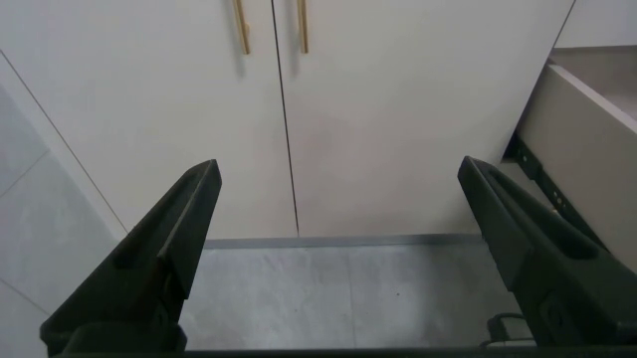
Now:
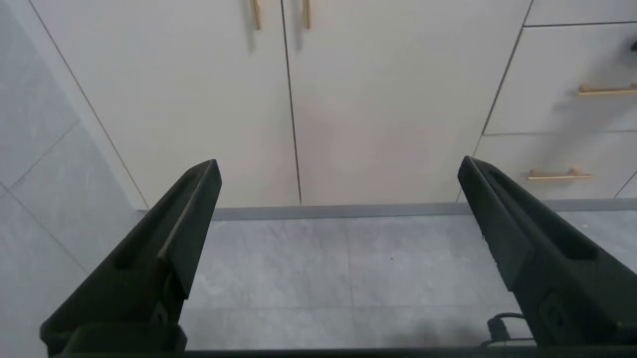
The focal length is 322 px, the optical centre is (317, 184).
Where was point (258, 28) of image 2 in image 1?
[247, 52]
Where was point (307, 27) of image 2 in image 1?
[304, 51]
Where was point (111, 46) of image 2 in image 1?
[79, 71]
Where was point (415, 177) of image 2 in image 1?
[424, 208]
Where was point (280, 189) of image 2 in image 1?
[275, 220]
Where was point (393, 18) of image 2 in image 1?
[404, 39]
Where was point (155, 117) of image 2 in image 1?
[134, 147]
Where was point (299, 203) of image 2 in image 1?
[296, 234]
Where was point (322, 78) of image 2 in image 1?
[322, 105]
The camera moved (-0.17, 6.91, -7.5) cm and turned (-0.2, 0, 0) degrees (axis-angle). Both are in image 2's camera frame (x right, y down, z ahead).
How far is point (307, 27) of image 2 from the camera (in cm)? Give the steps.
In image 1: (304, 51)
Lens distortion: small
With the camera's turn undone = (304, 51) rotated by (0.2, 0, 0) degrees = (304, 50)
Disparity in y = 50 - 27 = 23 px
Pixels from centre = 50 - 184 = -134 px
Depth = (focal length × move down - pixels from centre × move ahead) / disparity = (322 × 6.91 - (-134) × (-7.5)) / 23 = (2225.02 - 1005) / 23 = 1220.02 / 23 = 53.0 cm
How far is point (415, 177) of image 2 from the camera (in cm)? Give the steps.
In image 1: (424, 208)
Lens distortion: small
With the camera's turn undone = (424, 208) rotated by (0.2, 0, 0) degrees = (424, 207)
Disparity in y = 207 - 177 = 30 px
Pixels from centre = 207 - 184 = 23 px
Depth = (focal length × move down - pixels from centre × move ahead) / disparity = (322 × 6.91 - 23 × (-7.5)) / 30 = (2225.02 - (-172.5)) / 30 = 2397.52 / 30 = 79.9 cm
